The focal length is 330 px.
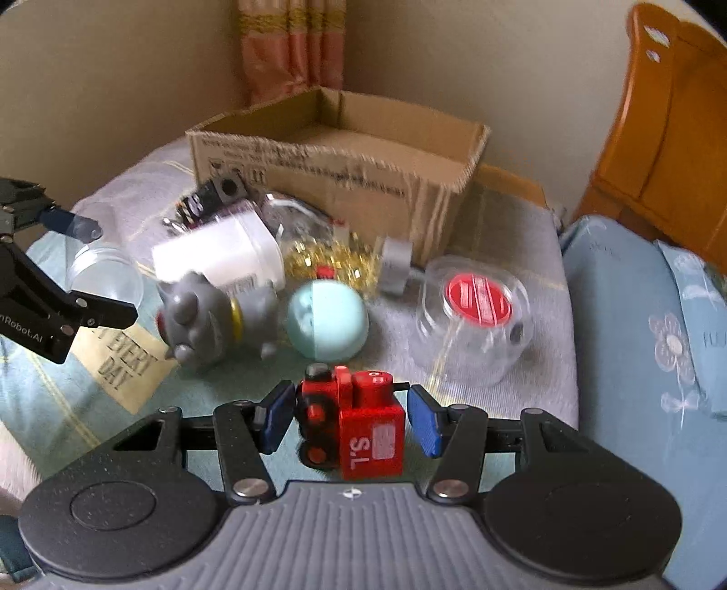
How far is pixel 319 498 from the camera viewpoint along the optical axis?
2.17 inches

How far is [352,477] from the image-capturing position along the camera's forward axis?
0.141 meters

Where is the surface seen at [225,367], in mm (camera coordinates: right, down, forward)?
(-78, 35, 198)

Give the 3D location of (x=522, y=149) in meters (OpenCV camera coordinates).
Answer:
(0.478, -0.455, 0.784)

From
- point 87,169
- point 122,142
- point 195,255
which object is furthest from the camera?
point 122,142

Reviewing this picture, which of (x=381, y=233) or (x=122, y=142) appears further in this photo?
(x=122, y=142)

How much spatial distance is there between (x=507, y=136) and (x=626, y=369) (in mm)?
719

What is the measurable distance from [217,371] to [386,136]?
390 mm

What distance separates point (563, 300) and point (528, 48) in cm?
77.8

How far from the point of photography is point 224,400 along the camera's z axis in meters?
0.184

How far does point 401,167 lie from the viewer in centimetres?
37.6

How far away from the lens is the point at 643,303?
43.3cm

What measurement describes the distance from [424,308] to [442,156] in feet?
1.030

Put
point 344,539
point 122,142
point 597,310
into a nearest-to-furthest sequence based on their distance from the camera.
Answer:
1. point 344,539
2. point 597,310
3. point 122,142

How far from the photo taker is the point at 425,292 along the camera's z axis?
0.201 metres

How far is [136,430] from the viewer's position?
0.241 ft

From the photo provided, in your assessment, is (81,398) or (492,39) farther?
(492,39)

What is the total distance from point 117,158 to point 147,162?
26.2 centimetres

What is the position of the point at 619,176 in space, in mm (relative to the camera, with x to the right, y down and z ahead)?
(594, -299, 532)

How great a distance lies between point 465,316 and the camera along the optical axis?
188 mm

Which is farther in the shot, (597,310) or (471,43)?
(471,43)

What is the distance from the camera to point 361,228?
0.261 meters

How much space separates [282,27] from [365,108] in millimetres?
379
